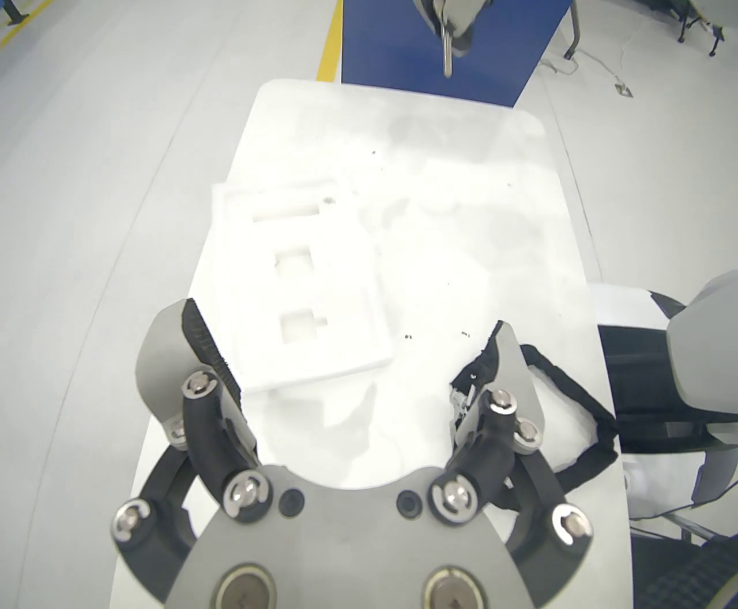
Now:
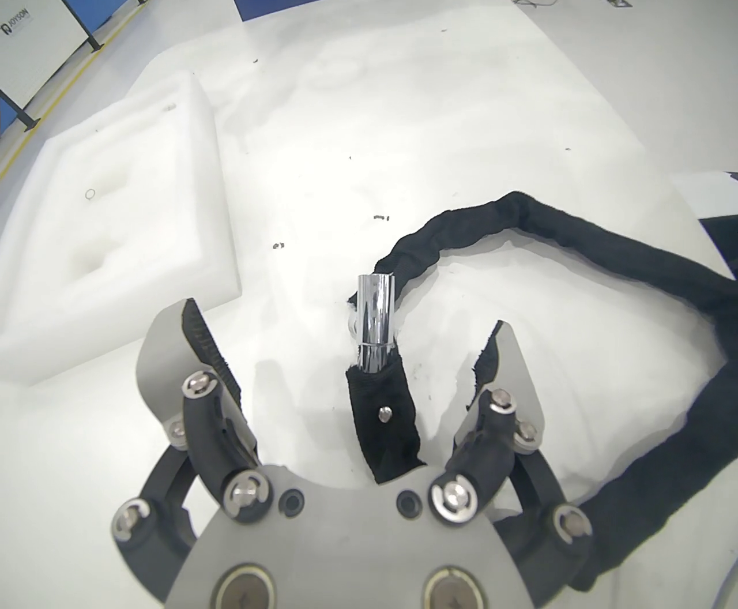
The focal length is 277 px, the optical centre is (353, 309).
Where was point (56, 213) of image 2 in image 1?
[250, 271]
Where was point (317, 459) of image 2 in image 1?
[438, 455]
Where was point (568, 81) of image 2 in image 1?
[570, 261]
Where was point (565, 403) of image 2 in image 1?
hidden
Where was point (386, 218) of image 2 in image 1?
[468, 335]
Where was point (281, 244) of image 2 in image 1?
[410, 336]
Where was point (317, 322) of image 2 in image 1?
[435, 389]
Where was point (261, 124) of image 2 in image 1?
[387, 229]
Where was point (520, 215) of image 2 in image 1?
[533, 357]
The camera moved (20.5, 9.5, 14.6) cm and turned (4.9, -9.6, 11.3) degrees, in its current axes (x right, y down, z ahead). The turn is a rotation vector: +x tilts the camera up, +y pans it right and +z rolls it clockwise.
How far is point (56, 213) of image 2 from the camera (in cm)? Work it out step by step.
Match in image 1: (250, 271)
Lens distortion: too large to triangulate
Estimated depth ~ 24.2 cm
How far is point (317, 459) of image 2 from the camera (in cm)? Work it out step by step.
Match in image 1: (438, 455)
Lens distortion: small
With the camera's turn undone = (438, 455) rotated by (-4.9, 9.6, -11.3) degrees = (532, 473)
Disparity in x = 532 - 317 = 215 px
Pixels from centre = 532 - 353 = 179 px
Depth = (focal length * move right - pixels from centre * move ahead) / disparity = (277 * 20.5 - 179 * 14.6) / 215 = (5678.5 - 2613.4) / 215 = 3065.1 / 215 = 14.3 cm
